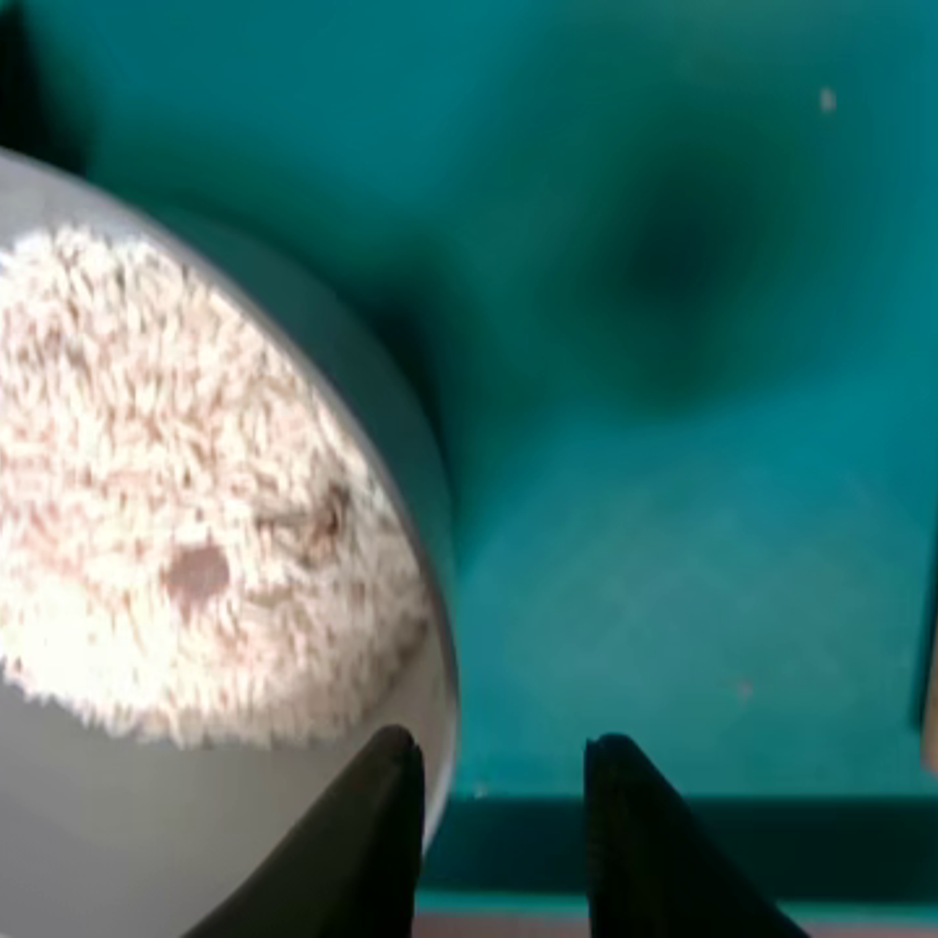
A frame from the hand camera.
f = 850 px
<question>how far to the rice near <157, 545> from gripper tips in each direction</question>
<answer>Left 5.5 centimetres, up 0.2 centimetres, forward 4.6 centimetres</answer>
